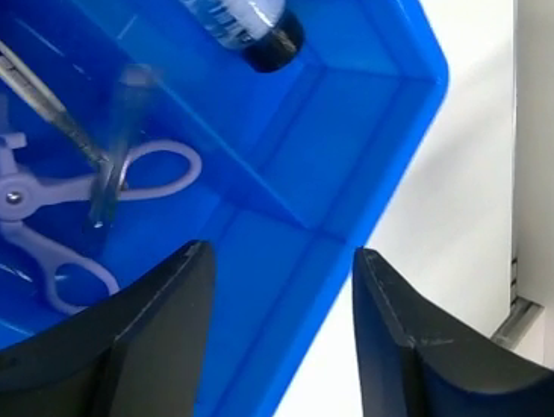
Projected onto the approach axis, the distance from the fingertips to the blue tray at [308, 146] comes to 110 millimetres.
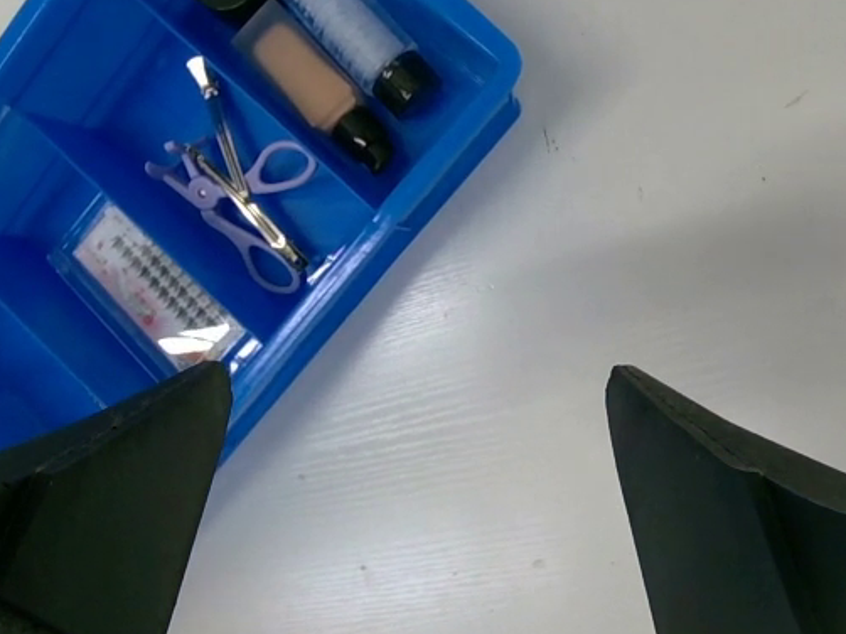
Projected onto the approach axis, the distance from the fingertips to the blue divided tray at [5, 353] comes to 148 millimetres.
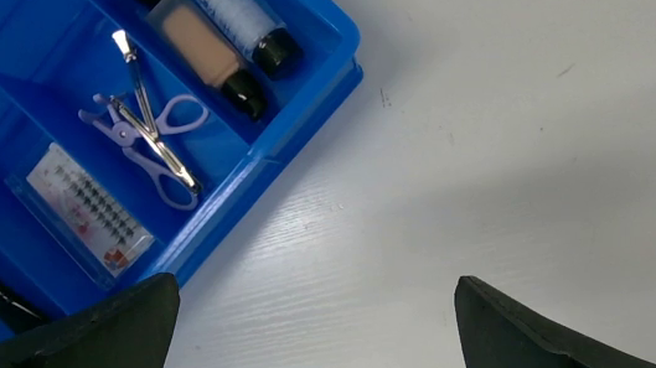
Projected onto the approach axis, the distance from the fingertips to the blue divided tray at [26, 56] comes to 221 millimetres.
